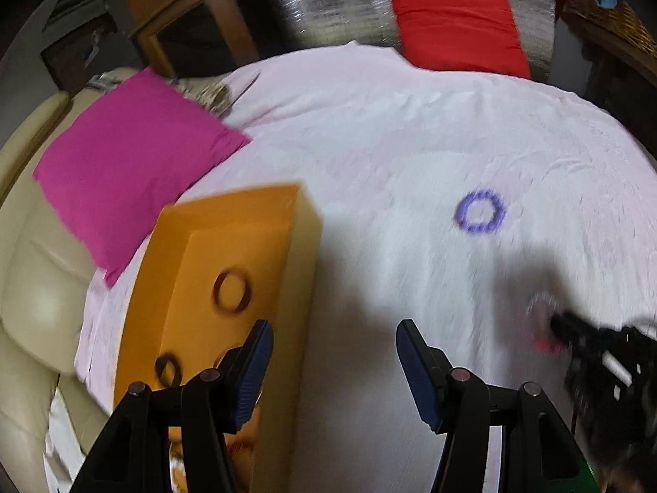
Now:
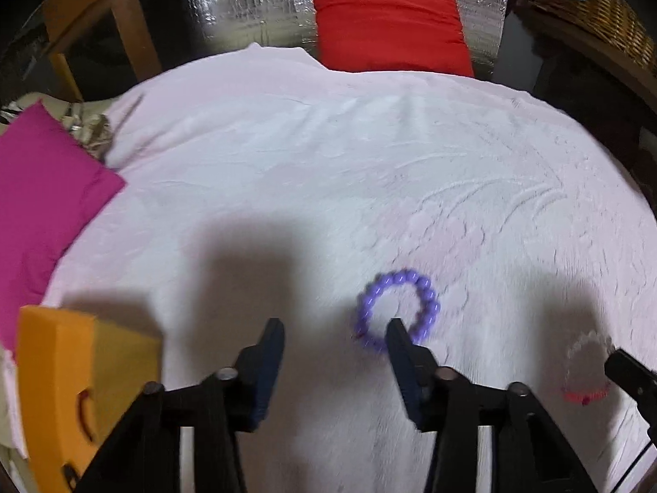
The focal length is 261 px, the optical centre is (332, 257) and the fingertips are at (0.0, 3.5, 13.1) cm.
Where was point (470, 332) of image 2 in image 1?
[525, 229]
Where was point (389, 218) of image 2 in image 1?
[474, 163]
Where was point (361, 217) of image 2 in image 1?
[456, 162]
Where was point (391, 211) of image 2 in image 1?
[474, 160]
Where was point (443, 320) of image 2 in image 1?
[509, 219]
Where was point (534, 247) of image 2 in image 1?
[566, 192]
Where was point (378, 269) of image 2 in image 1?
[469, 189]
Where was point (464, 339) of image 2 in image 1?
[522, 232]
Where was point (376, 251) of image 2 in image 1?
[467, 180]
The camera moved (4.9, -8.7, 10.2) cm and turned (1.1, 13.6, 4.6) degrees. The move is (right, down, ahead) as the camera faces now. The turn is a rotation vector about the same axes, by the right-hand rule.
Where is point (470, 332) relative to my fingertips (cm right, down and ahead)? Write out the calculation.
Same point in image 1: (525, 229)
Lens distortion: too large to triangulate
Depth by eye: about 14.8 cm
Right of the camera: about 9.0 cm
Down from the camera: about 4.8 cm
Offset = (right, down, depth) - fingertips = (9.0, 4.8, 14.8) - (0.0, 3.5, 13.1) = (9.0, 1.3, 1.7) cm
Would closing now pinch that exact spot? no
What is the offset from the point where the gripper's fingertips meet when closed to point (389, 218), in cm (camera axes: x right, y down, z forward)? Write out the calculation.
Same point in image 1: (474, 163)
Lens distortion: too large to triangulate
Depth by eye: about 19.9 cm
Right of the camera: about 4.5 cm
Down from the camera: about -3.1 cm
Offset = (right, down, depth) - fingertips = (4.5, -3.1, 19.9) - (0.0, 3.5, 13.1) = (4.5, -6.6, 6.8) cm
Would closing now pinch that exact spot? no
